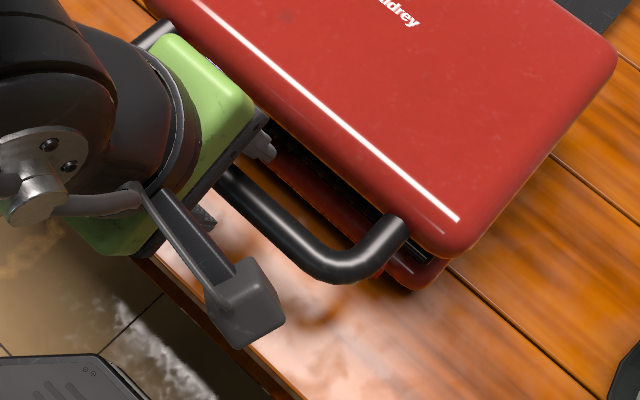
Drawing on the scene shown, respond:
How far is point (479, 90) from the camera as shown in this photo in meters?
0.38

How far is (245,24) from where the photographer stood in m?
0.38

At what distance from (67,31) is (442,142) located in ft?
0.86

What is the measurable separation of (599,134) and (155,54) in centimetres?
44.2

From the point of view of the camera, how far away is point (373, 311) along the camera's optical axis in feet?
1.44

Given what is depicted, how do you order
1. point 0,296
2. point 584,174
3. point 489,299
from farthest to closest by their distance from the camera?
point 0,296 > point 584,174 > point 489,299

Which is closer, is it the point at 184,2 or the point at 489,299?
the point at 184,2

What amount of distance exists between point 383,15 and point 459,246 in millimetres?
171

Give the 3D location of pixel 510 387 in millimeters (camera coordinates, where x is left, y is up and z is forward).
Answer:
(-144, -142, 430)

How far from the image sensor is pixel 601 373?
1.455 ft

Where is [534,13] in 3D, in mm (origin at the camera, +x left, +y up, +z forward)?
(-159, 138, 420)

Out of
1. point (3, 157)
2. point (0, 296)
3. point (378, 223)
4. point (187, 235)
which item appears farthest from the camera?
point (0, 296)

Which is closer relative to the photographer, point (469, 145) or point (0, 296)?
point (469, 145)

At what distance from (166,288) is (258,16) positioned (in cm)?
71.7

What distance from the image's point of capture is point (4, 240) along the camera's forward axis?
1294 mm

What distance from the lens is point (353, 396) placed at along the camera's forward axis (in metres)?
0.41

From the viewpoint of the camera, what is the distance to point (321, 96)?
363 millimetres

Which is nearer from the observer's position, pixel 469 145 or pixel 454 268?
pixel 469 145

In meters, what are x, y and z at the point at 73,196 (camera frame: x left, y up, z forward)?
(0.065, 0.001, 0.150)

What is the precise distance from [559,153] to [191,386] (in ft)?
3.18

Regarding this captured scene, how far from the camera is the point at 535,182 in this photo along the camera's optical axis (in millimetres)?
505

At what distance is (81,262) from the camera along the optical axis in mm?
1298

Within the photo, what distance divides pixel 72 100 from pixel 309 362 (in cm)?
32.2
